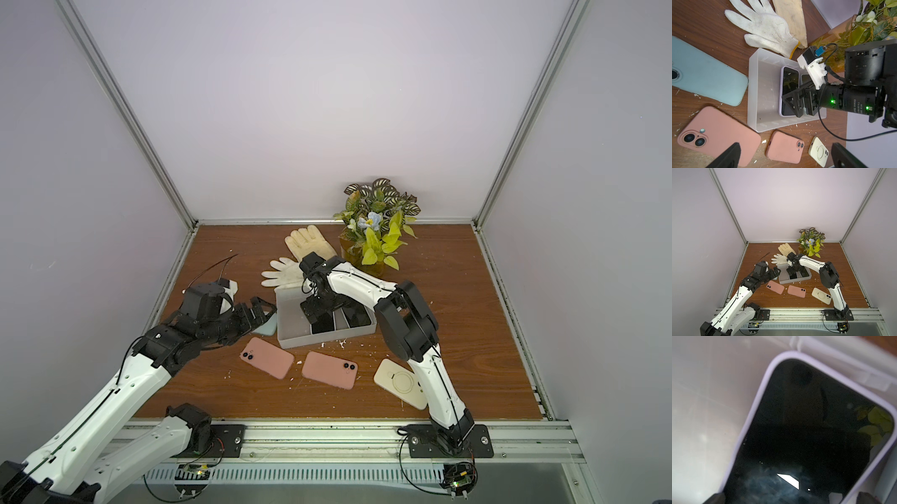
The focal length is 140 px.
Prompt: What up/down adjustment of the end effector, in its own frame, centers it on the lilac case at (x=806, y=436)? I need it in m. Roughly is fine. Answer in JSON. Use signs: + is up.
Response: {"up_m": 0.04}

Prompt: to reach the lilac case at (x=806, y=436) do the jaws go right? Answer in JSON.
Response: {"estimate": true}

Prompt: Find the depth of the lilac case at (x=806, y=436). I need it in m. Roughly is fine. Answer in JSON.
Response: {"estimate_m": 0.09}

